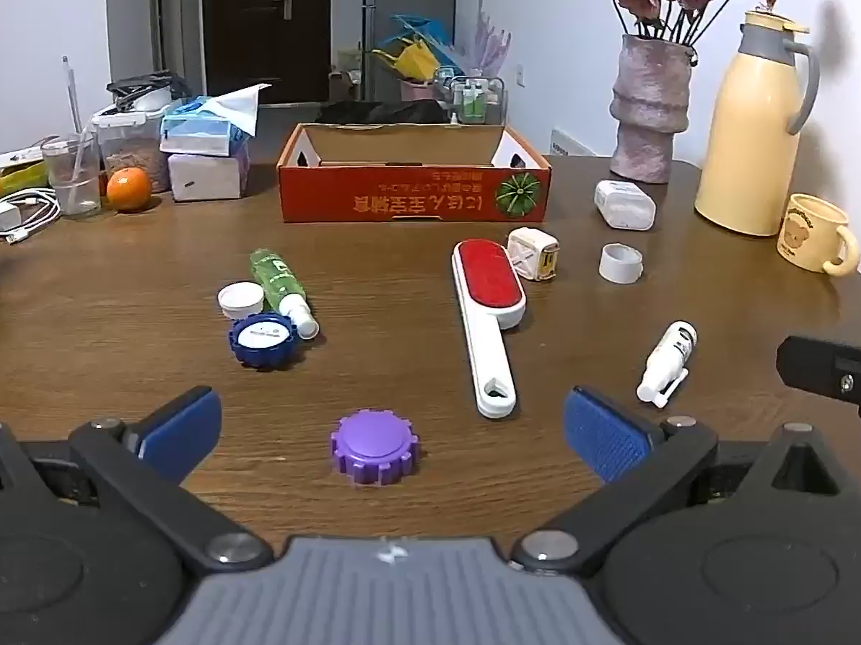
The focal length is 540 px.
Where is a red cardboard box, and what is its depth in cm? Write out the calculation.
Location: (362, 172)
Endpoints: (278, 172), (550, 175)
Apparent size = √((550 - 278)² + (175 - 172)²) = 272 px
Physical size ≈ 31.7 cm
Depth = focal length · physical size / apparent size = 540 · 31.7 / 272 = 62.9 cm
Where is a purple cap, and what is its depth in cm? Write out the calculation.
Location: (374, 445)
Endpoints: (330, 445), (419, 448)
Apparent size = √((419 - 330)² + (448 - 445)²) = 89 px
Physical size ≈ 5.3 cm
Depth = focal length · physical size / apparent size = 540 · 5.3 / 89 = 32.2 cm
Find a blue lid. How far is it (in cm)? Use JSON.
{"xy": [262, 341], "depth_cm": 39.4}
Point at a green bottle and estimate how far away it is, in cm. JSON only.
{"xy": [282, 288], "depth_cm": 44.8}
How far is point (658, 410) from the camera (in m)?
0.352
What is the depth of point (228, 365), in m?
0.397
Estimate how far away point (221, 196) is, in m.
0.698
